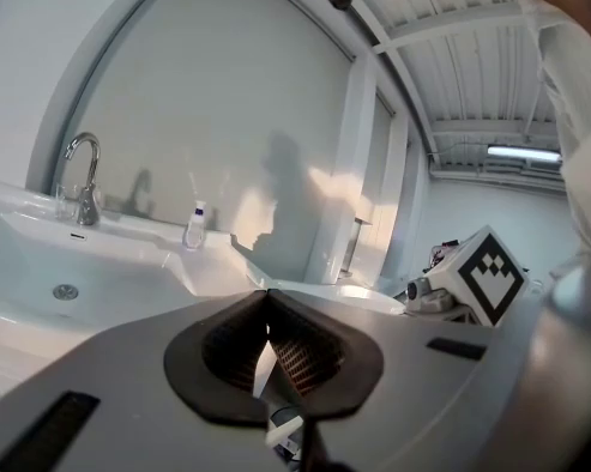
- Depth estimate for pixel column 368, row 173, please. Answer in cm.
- approx. 168.5 centimeters
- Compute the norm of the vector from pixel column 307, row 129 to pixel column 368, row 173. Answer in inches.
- approx. 36.2 inches
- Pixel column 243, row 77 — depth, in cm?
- approx. 66.6 centimeters
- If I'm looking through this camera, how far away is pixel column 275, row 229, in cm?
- approx. 105.4 centimeters
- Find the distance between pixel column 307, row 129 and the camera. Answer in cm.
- approx. 103.2 centimeters
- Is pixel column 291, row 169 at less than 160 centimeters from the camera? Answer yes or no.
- yes
